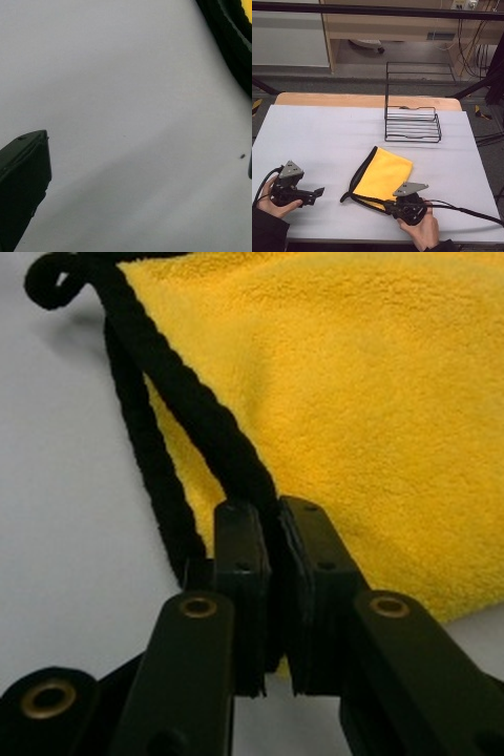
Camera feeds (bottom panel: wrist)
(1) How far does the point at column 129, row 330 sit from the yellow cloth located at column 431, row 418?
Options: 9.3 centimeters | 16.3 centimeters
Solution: 9.3 centimeters
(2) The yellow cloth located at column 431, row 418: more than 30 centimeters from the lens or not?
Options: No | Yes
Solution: No
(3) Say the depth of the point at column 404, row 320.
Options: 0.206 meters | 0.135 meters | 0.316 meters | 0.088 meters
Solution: 0.135 meters
